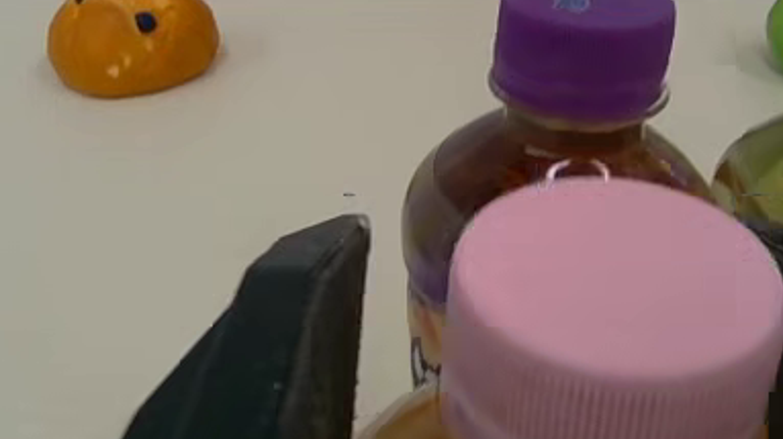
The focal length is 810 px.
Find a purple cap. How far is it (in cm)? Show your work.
Location: (585, 35)
Edges: (498, 32), (668, 54)
Size in pixels = √((668 - 498)² + (54 - 32)²) = 171 px
Actual size ≈ 2.6 cm
Distance from the camera = focal length × actual size / size in pixels = 810 × 2.6 / 171 = 12.3 cm
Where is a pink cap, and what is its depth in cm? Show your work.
Location: (618, 311)
Edges: (448, 319), (770, 383)
Size in pixels = √((770 - 448)² + (383 - 319)²) = 328 px
Actual size ≈ 2.7 cm
Distance from the camera = focal length × actual size / size in pixels = 810 × 2.7 / 328 = 6.7 cm
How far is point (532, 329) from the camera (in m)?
0.063
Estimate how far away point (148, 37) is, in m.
0.407
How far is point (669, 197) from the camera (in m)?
0.077
